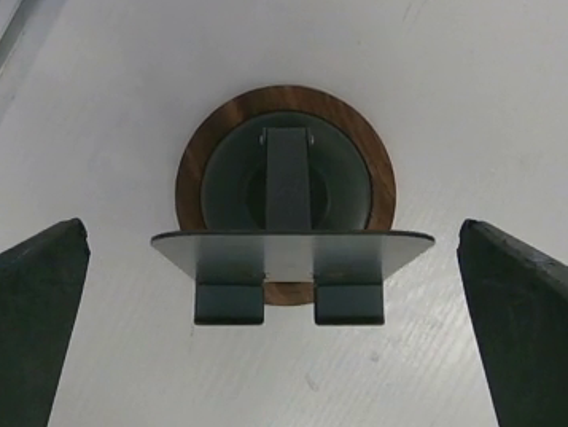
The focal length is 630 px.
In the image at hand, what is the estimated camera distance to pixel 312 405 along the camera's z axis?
0.914ft

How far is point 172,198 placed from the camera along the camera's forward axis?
27.0cm

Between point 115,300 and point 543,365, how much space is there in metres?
0.20

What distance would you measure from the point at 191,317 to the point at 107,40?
0.12 m

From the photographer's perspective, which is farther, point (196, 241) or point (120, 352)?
point (120, 352)

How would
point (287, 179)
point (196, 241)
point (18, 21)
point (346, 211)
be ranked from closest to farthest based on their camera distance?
point (196, 241), point (287, 179), point (346, 211), point (18, 21)

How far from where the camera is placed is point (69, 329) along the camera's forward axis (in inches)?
5.52

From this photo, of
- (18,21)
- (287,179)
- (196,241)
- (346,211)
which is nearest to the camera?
(196,241)

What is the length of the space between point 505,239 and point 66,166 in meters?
0.20

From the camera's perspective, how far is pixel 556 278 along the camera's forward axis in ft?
0.35

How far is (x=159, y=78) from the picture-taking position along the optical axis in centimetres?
26.5

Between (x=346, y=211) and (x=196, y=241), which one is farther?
(x=346, y=211)

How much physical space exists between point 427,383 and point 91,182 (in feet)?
0.56

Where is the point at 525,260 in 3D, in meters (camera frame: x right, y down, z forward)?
(0.044, 0.008, 0.115)

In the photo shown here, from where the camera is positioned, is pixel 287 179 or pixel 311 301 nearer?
pixel 287 179

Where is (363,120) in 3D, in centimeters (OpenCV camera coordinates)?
(3.4, -4.0, 26.5)

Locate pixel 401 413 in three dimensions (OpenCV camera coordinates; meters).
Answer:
(0.051, 0.087, 0.280)

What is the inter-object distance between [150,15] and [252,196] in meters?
0.09

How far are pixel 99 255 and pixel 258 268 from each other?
96 mm

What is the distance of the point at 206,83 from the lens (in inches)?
10.47

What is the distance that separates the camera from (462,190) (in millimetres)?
273

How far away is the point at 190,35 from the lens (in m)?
0.26

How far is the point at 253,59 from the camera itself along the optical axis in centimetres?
26.6
